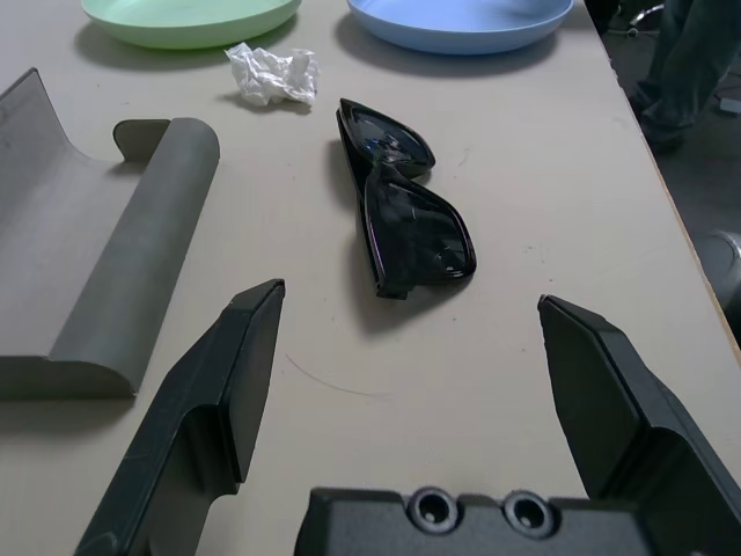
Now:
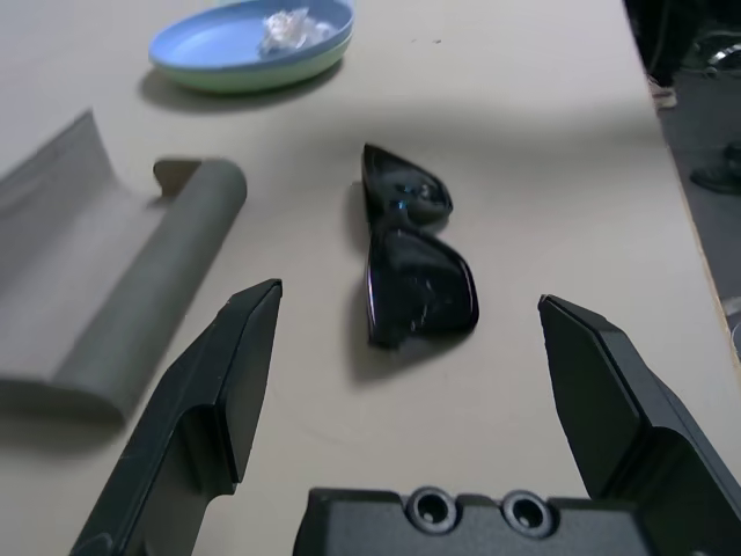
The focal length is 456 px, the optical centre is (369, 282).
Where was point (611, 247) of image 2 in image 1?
[587, 193]
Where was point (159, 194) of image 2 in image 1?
[121, 159]
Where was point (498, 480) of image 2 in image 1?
[515, 412]
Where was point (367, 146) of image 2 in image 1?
[343, 102]
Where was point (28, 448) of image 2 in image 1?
[26, 431]
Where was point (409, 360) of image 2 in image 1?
[414, 310]
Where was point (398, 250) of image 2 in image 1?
[393, 204]
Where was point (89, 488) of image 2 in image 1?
[105, 463]
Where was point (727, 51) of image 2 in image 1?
[646, 12]
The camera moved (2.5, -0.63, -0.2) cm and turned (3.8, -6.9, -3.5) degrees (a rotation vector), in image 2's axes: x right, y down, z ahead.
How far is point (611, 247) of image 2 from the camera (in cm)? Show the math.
Match in image 1: (587, 193)
Lens distortion: small
With the camera's turn undone = (587, 193) rotated by (-3.8, 6.9, 3.5) degrees = (661, 235)
Shift in x = 661 - 611 = 50 px
Pixels from centre = 661 - 369 = 292 px
Depth = (focal length * move right - pixels from centre * move ahead) / shift = (456 * 2.5 - 292 * (-0.2)) / 50 = (1140 - (-58.4)) / 50 = 1198.4 / 50 = 24.0 cm
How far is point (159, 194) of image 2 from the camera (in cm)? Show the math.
Match in image 1: (121, 159)
Lens distortion: small
With the camera's turn undone = (121, 159) rotated by (-3.8, 6.9, 3.5) degrees = (198, 184)
Shift in x = 198 - 159 = 39 px
Pixels from centre = 198 - 369 = -171 px
Depth = (focal length * move right - pixels from centre * move ahead) / shift = (456 * 2.5 - (-171) * (-0.2)) / 39 = (1140 - 34.2) / 39 = 1105.8 / 39 = 28.4 cm
